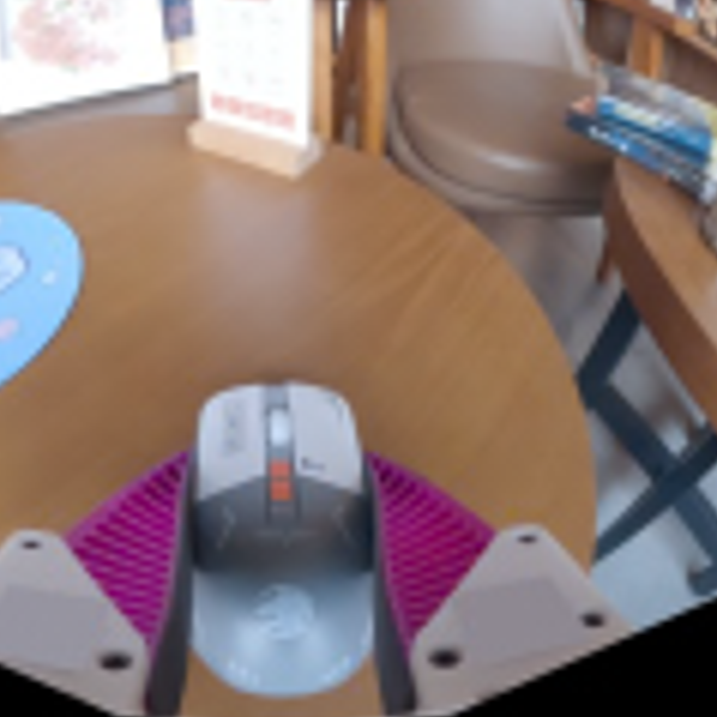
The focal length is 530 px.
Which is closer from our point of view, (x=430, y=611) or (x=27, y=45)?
(x=430, y=611)

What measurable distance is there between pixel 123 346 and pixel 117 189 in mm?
158

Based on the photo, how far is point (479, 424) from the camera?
0.25m

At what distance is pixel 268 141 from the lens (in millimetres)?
367

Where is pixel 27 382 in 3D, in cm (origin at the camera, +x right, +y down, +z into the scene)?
(-16.7, 1.9, 23.3)

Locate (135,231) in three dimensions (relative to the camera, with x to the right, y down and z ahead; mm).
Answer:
(-145, -80, 316)

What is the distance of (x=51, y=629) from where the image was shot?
0.07 m

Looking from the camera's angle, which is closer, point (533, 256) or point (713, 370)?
point (713, 370)

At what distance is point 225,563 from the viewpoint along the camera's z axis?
5.03 inches

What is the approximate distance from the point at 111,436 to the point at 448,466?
6.07 inches

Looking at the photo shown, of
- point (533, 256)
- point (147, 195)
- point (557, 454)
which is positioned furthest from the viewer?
point (533, 256)

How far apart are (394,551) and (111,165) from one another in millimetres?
379

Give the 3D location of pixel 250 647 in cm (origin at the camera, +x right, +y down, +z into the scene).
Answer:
(-2.7, 8.5, 13.3)

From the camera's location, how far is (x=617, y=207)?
0.41 m

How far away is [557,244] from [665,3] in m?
1.38

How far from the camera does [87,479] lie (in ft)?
0.68

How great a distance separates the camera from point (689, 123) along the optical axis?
1.464 ft

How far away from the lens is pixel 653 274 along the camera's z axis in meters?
0.36

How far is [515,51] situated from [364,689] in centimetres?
107.8

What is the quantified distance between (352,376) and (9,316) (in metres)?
0.20

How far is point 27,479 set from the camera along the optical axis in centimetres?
20.1

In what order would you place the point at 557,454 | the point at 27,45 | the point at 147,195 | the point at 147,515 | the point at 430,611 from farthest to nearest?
the point at 27,45
the point at 147,195
the point at 557,454
the point at 147,515
the point at 430,611

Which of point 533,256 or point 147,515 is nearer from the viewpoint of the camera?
point 147,515
